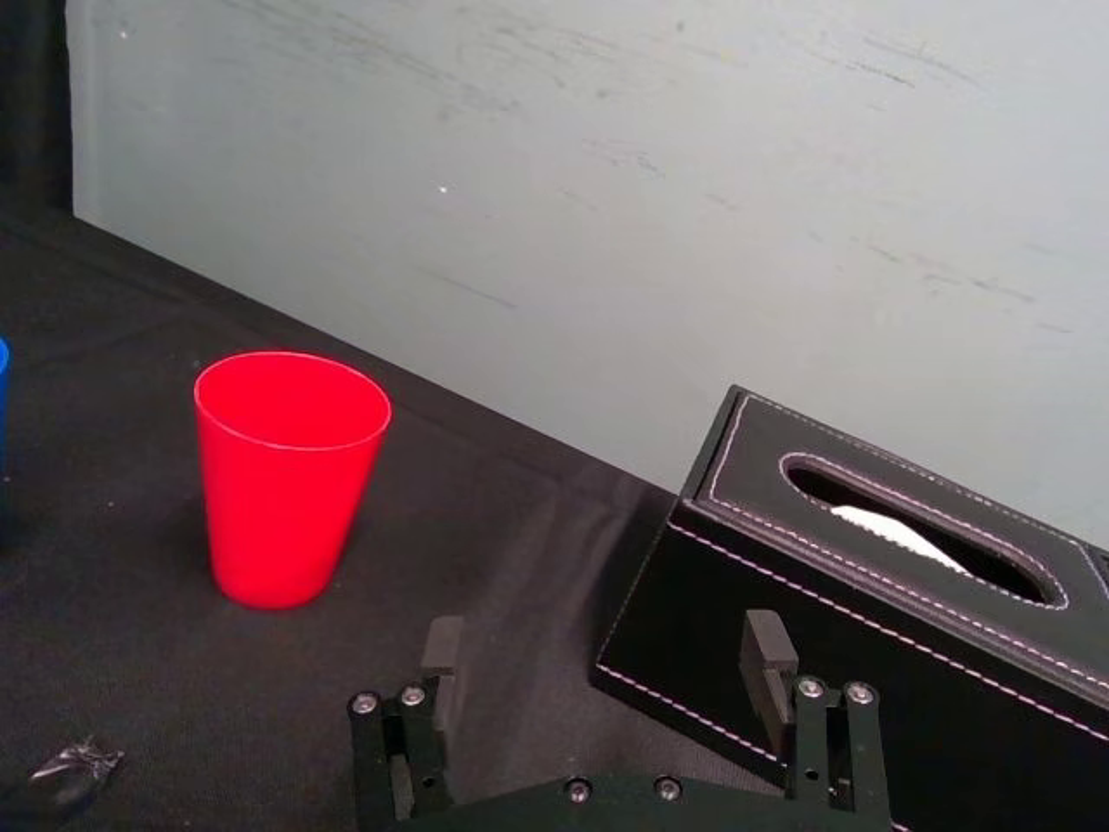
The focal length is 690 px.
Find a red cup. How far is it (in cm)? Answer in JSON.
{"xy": [295, 423], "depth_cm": 27.2}
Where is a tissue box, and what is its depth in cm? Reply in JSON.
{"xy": [983, 657], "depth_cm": 21.3}
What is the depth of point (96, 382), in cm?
33.6
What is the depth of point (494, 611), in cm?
29.1
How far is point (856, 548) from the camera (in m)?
0.236
